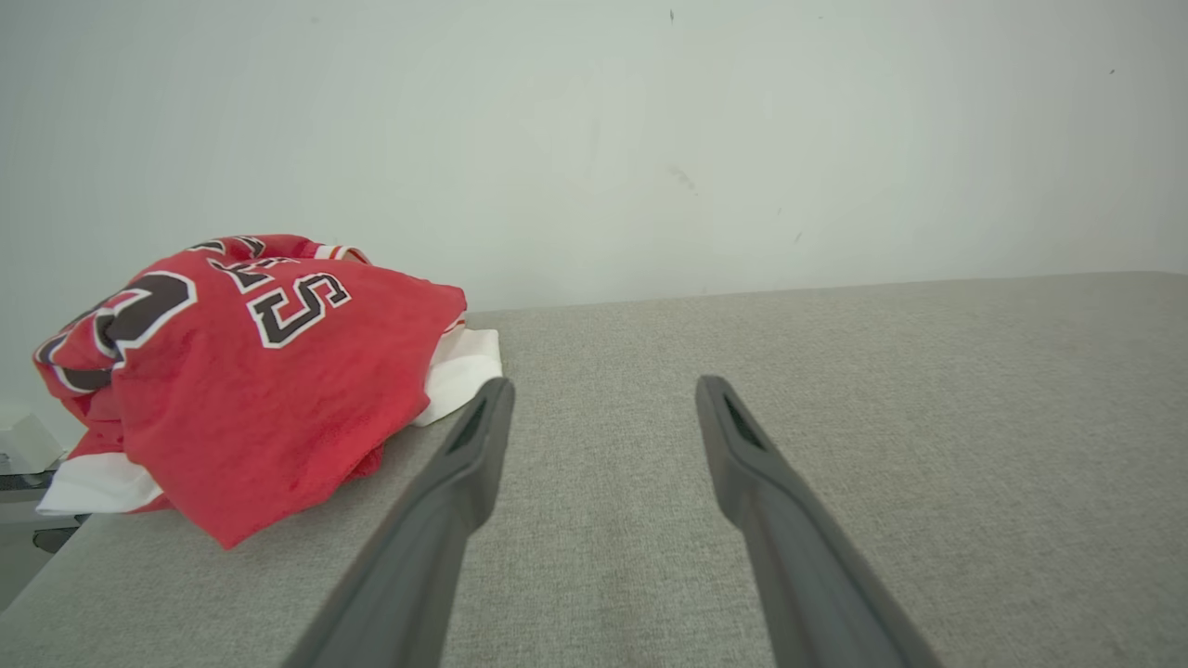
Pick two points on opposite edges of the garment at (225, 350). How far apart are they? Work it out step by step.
Actual size ≈ 12.5 cm
Endpoints: (171, 256), (315, 504)
Size in pixels = √((315 - 171)² + (504 - 256)²) = 287 px
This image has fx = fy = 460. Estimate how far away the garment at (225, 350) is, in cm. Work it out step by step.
Depth = focal length · actual size / size in pixels = 460 · 12.5 / 287 = 20.0 cm
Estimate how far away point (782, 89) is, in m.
0.52
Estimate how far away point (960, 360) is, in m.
0.31
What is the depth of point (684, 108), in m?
0.52
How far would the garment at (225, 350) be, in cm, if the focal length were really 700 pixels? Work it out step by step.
Depth = focal length · actual size / size in pixels = 700 · 12.5 / 287 = 30.5 cm
